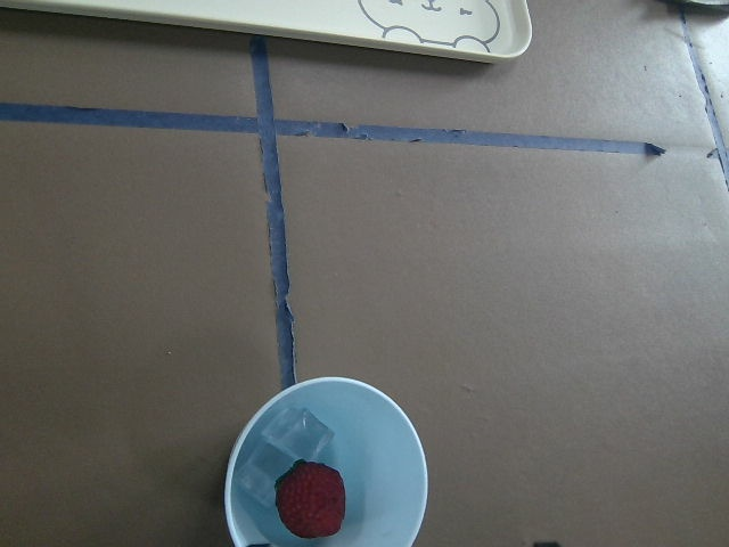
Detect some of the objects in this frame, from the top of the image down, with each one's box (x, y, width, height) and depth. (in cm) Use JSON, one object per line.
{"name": "blue tape", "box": [251, 36, 45, 353], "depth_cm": 31.3}
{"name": "blue tape", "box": [0, 103, 257, 30], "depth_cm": 26.5}
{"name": "blue tape", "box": [276, 121, 389, 34], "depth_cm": 31.6}
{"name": "light blue cup", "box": [224, 377, 203, 170], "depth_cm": 23.6}
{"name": "clear ice cube", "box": [239, 408, 95, 99], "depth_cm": 25.7}
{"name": "red raspberry", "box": [276, 460, 69, 78], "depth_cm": 24.1}

